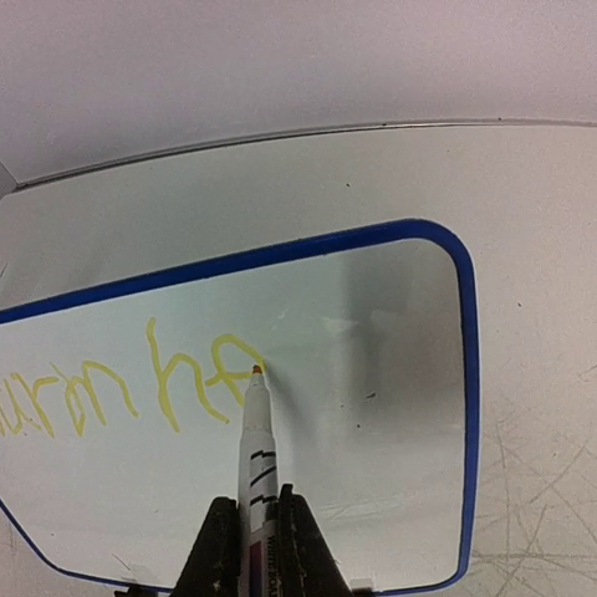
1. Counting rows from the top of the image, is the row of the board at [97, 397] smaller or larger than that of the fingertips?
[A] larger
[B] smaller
[B]
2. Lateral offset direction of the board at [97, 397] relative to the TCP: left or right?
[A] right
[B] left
[B]
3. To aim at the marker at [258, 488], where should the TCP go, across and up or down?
left by 0.2 cm and up by 0.9 cm
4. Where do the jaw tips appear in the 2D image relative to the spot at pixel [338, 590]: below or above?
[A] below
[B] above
[B]
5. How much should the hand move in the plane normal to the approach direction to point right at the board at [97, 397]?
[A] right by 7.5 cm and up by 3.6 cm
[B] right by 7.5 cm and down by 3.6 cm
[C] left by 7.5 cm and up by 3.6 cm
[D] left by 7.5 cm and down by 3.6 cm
[D]
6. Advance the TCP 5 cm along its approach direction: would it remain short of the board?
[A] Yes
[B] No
[A]
